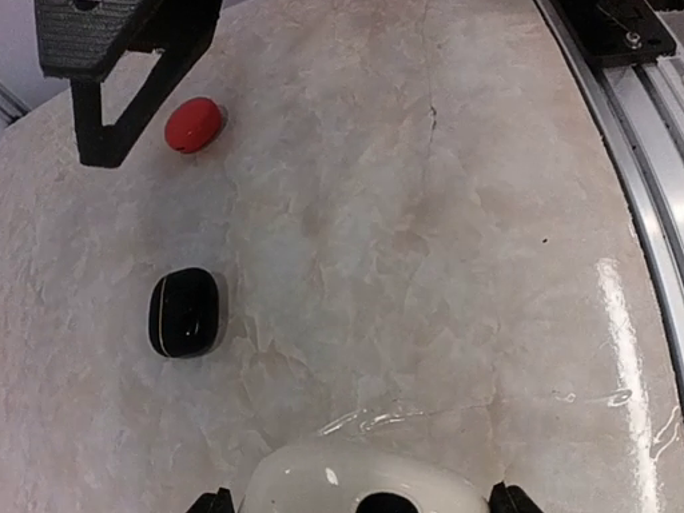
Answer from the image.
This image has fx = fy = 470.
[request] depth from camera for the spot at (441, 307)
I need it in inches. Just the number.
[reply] 9.0
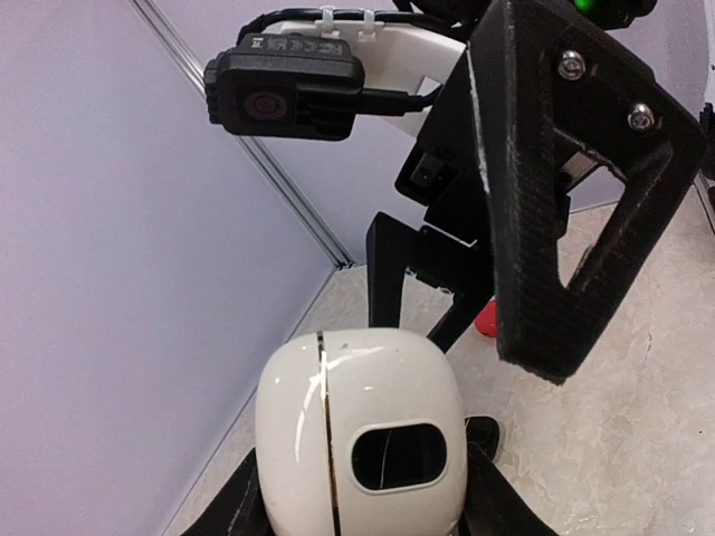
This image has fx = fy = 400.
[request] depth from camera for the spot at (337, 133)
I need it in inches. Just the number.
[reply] 5.5
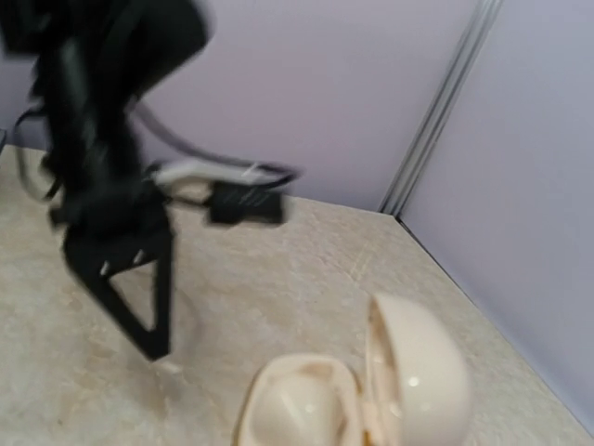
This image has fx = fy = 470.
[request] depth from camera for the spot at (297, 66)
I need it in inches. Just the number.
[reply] 30.1
